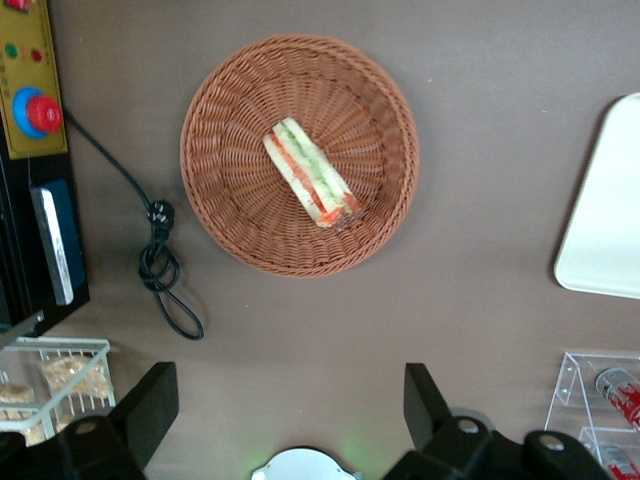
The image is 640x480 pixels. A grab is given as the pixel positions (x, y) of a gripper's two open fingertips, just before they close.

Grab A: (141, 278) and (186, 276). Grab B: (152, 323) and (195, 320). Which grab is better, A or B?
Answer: A

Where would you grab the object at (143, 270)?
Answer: [[145, 240], [181, 286]]

